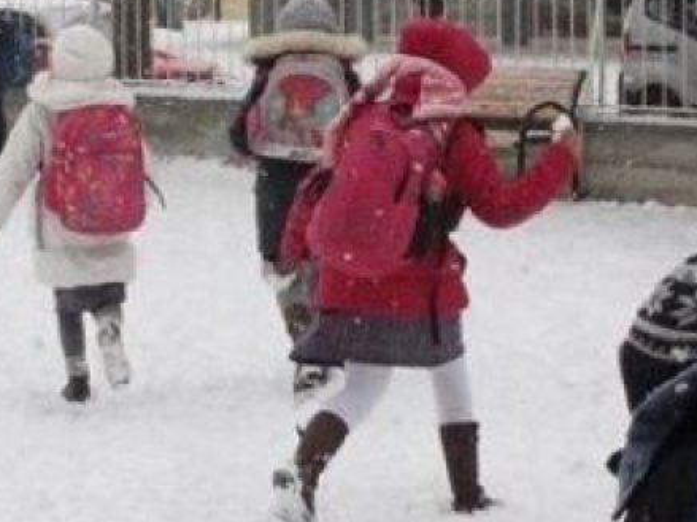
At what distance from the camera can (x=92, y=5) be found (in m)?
21.1

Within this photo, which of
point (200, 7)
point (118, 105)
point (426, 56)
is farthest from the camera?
point (200, 7)

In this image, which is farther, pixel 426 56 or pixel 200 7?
pixel 200 7

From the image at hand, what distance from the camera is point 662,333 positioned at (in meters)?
3.57

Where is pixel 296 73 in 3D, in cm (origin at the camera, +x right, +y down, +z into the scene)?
(-23, -82, 1117)

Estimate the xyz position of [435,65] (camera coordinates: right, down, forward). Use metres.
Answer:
(0.29, -0.64, 8.34)

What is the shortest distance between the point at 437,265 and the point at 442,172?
1.07 feet

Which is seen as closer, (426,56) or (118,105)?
(426,56)

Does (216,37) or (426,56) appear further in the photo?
(216,37)

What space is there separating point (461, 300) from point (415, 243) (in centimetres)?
30

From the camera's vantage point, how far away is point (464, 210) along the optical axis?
840 cm

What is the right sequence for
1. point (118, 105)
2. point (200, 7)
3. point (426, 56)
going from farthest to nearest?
point (200, 7) → point (118, 105) → point (426, 56)

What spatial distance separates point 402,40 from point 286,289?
9.59 feet

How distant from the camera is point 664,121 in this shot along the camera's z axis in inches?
686

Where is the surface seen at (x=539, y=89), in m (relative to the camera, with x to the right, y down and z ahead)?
(1.35, -1.21, 18.04)

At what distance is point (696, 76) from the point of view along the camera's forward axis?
17.4 m

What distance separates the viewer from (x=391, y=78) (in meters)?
8.35

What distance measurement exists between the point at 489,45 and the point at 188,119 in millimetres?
2830

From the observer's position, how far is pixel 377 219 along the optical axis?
26.9ft

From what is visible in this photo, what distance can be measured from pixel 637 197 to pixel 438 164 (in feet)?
30.7

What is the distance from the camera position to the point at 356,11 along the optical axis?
19.6 meters

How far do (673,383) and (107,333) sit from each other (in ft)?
24.5

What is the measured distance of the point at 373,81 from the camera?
333 inches
